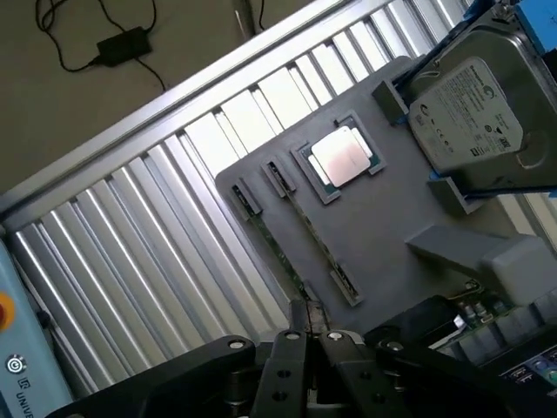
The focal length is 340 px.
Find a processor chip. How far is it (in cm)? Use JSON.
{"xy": [343, 154], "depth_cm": 29.1}
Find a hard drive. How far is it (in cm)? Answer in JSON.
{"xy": [482, 117], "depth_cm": 20.6}
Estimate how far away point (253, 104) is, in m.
0.313
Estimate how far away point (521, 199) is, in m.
0.311
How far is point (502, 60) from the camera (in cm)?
17.0
